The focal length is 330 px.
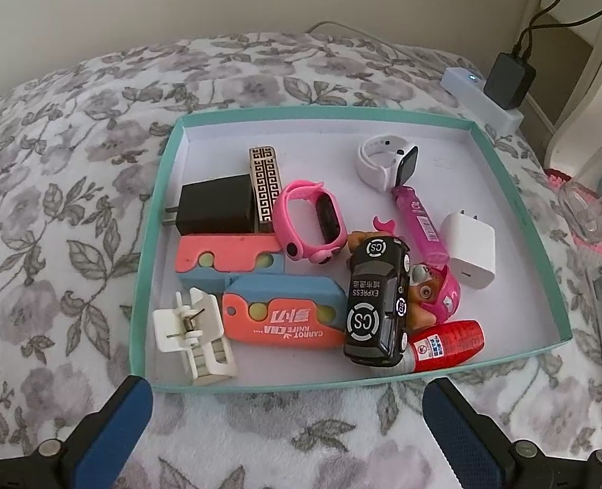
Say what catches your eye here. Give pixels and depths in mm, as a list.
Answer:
- black toy car (378, 302): 158 mm
- pink plastic wristwatch (309, 222): 242 mm
- black charger block (216, 211): 210 mm
- shallow teal-rimmed cardboard tray (163, 182): 233 mm
- white hair clip (195, 339): 150 mm

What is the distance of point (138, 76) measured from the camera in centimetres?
38.2

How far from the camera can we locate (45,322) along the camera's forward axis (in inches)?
7.52

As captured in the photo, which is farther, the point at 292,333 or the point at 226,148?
the point at 226,148

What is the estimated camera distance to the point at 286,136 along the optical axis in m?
0.295

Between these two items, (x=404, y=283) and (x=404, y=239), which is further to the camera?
(x=404, y=239)

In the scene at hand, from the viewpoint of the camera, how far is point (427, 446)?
16.0 cm

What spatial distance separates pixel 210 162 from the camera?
0.905ft

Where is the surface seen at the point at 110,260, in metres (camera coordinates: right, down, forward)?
(-0.147, 0.009, 0.223)

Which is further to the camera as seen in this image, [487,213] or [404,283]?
[487,213]

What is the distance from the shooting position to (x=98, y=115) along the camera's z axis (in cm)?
32.7

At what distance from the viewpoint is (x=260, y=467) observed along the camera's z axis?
15.2cm

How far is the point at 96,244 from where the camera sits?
0.231 meters

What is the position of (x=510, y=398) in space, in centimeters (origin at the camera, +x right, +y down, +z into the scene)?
(14.8, 10.1, 17.4)

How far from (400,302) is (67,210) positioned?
0.292m

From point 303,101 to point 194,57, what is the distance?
0.208 metres

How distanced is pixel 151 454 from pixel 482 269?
0.796ft

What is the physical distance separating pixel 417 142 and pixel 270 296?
226 millimetres
